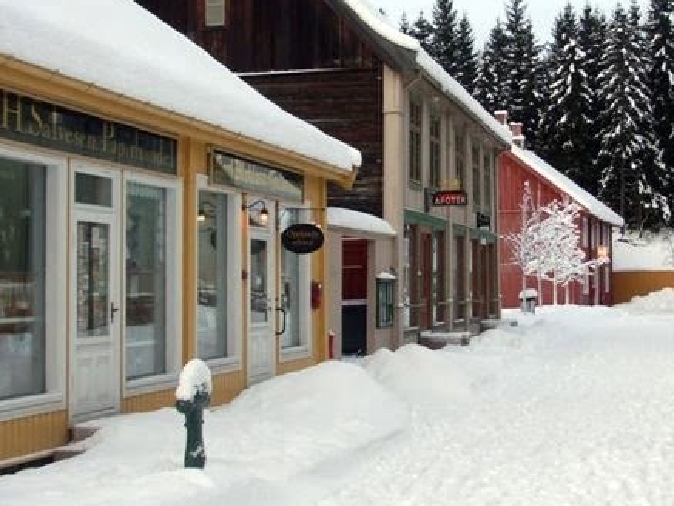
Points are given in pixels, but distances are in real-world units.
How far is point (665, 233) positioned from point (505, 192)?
22768mm

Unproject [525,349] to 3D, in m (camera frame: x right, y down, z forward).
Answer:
(3.89, 2.00, 22.67)

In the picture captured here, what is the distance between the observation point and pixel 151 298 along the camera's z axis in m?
11.4

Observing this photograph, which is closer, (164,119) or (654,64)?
(164,119)

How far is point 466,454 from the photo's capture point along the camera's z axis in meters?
9.96

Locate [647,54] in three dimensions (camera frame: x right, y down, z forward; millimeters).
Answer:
(20086, -12858, 70145)

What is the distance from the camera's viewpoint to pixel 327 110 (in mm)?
21557

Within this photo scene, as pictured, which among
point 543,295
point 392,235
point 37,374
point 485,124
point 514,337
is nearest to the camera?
point 37,374

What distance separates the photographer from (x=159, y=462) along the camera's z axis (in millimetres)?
8414

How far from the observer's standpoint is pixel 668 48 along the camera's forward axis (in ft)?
226

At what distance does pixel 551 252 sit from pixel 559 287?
4.08m

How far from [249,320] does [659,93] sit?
59.7 meters

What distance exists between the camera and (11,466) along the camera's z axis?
8.70 metres

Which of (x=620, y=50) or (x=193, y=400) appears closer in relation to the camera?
(x=193, y=400)

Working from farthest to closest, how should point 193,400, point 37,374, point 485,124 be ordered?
1. point 485,124
2. point 37,374
3. point 193,400

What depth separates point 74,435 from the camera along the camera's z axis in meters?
9.48

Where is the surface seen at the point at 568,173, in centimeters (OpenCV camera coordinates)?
(1402, -481, 6610)

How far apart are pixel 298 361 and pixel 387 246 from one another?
19.9 ft

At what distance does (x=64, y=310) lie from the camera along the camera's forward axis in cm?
950

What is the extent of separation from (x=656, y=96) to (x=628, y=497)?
64.1m

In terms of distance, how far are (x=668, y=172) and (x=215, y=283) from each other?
5833 cm

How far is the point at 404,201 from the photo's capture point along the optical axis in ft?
71.9

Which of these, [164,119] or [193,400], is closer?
[193,400]
